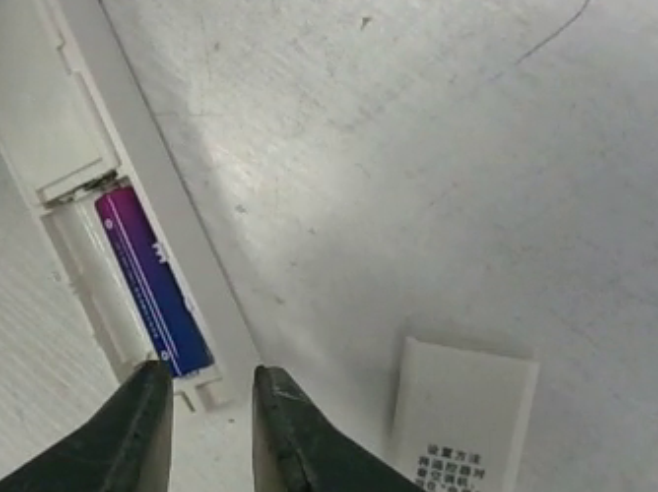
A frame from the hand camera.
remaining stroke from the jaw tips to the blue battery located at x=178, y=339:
0.8 inches.
